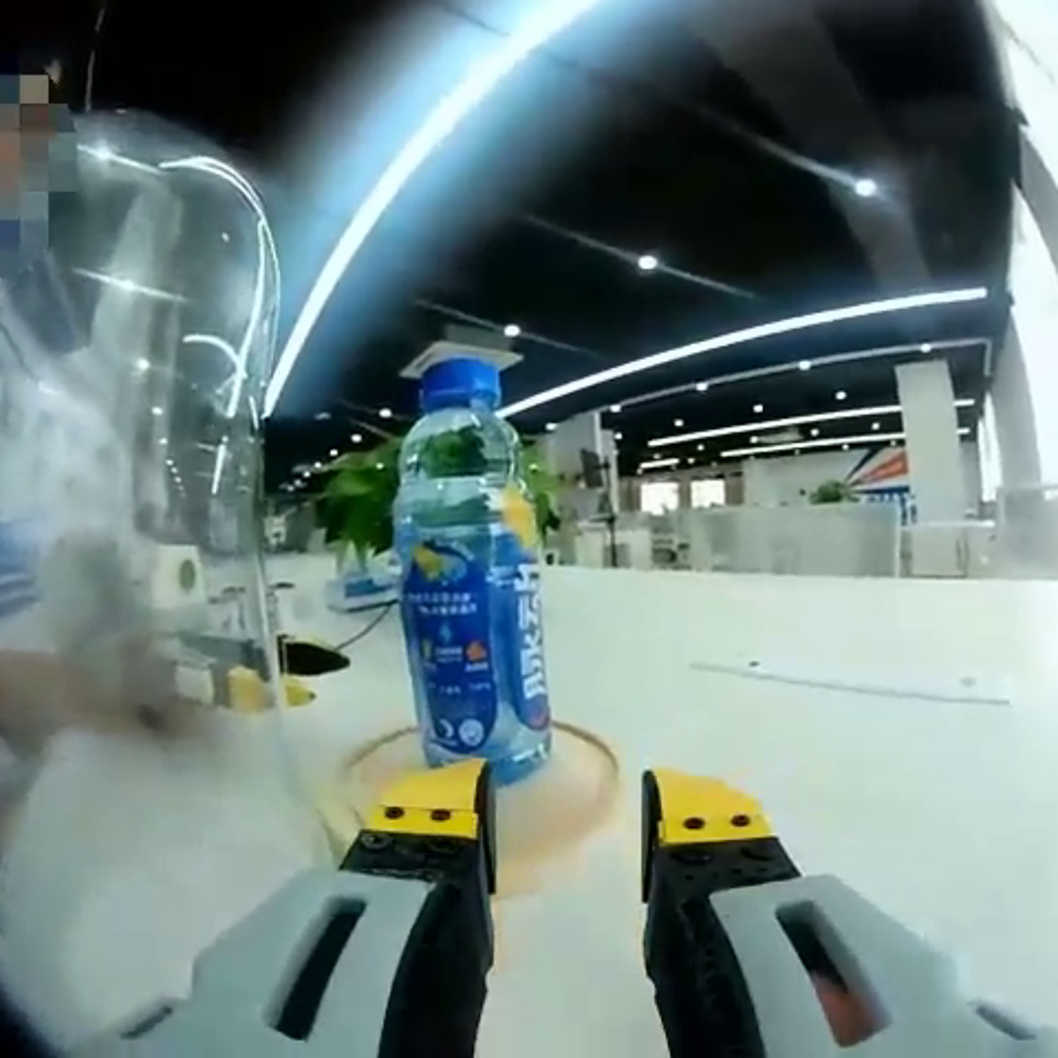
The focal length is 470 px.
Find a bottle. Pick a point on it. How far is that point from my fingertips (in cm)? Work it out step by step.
Where the fingertips would meet: at (603, 730), depth ≈ 12.8 cm
Bottle: at (474, 583), depth ≈ 19.8 cm
Ahead = object depth - fingertip depth = 19.8 - 12.8 = 7.0 cm
Right of the fingertips ≈ -5.0 cm
Down from the fingertips ≈ -3.7 cm
Total distance = √(ahead² + right² + down²) = √(7.0² + (-5.0)² + (-3.7)²) = 9.4 cm
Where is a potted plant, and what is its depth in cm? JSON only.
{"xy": [358, 505], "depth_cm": 60.0}
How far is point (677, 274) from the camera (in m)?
2.813
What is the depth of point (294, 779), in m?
0.216
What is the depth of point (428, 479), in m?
0.200
